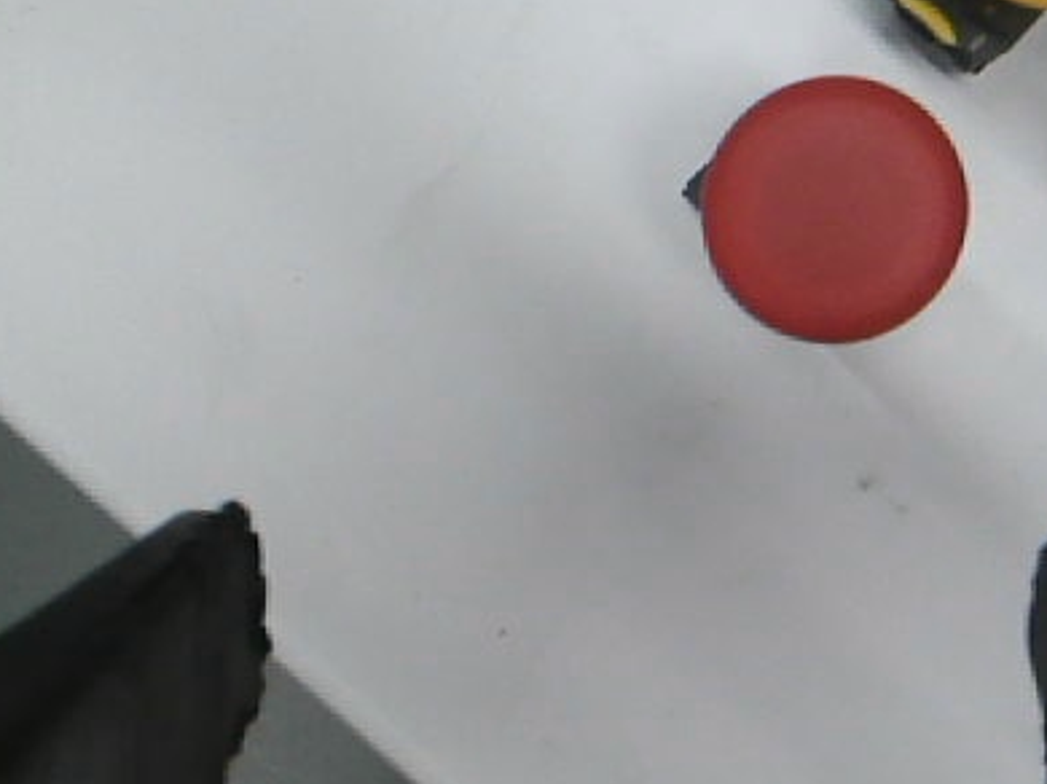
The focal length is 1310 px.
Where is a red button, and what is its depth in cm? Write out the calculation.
Location: (833, 194)
Opposite edges: (702, 209), (967, 209)
Span in the image = 967 - 702 = 265 px
Actual span ≈ 3.8 cm
Distance from the camera = focal length · actual span / span in the image = 1310 · 3.8 / 265 = 18.8 cm
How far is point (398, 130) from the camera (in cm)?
26.4
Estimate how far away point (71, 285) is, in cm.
26.7
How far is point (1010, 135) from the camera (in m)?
0.26
